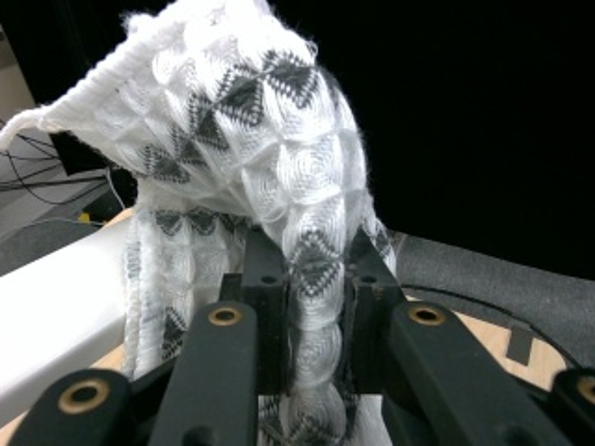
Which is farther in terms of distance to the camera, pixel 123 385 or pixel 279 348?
pixel 279 348

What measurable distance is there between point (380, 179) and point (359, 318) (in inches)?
45.46

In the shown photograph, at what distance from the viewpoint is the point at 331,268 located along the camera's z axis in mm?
82

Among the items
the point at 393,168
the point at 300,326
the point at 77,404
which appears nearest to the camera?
the point at 77,404

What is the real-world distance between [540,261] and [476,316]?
0.781ft

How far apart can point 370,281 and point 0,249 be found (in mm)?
1786

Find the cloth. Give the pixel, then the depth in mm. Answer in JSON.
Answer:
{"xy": [250, 121], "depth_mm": 82}

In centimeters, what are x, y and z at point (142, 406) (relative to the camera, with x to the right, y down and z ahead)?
(-2.5, 3.0, 6.4)

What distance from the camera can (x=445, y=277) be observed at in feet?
4.450

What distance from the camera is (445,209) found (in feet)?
3.917

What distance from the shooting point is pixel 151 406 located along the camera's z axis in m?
0.066

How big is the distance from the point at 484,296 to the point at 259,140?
1.384 meters

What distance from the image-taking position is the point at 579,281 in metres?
1.365

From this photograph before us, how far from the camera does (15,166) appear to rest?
1842 mm

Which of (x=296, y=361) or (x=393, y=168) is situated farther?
(x=393, y=168)

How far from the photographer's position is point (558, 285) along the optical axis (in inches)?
53.24

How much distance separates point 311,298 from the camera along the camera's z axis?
0.266 ft

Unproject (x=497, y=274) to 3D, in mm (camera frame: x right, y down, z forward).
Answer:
(658, 169, 1374)
